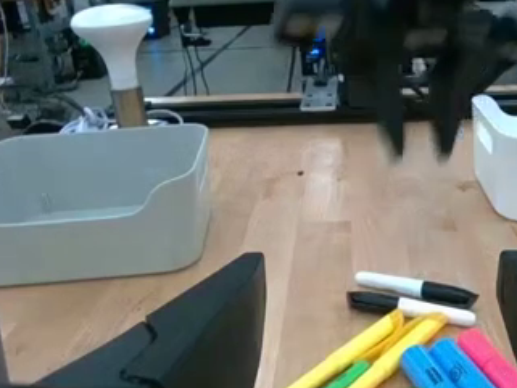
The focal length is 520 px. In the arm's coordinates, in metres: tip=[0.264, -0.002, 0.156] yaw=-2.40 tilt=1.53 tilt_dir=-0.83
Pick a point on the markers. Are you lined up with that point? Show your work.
Markers: pixel (406, 366)
Going straight down, the gripper lands: below the image
Error right in the image ≈ 0.026 m
Error up in the image ≈ 0.138 m
Image right, in the arm's axes = (cos(yaw), sin(yaw)) = (cos(-2.40), sin(-2.40)) = (-0.737, -0.675)
Image up, in the arm's axes = (-sin(yaw), cos(yaw)) = (0.675, -0.737)
Move = error right * image right + error up * image up = 0.026 * (-0.737, -0.675) + 0.138 * (0.675, -0.737) = (0.074, -0.119) m
Target = tip + move = (0.264, -0.002) + (0.074, -0.119) = (0.338, -0.121) m
Distance to move = sqrt(0.074^2 + (-0.119)^2) = 0.140 m
Lined up (within 0.02 m)? 0.140 >= 0.02, so no
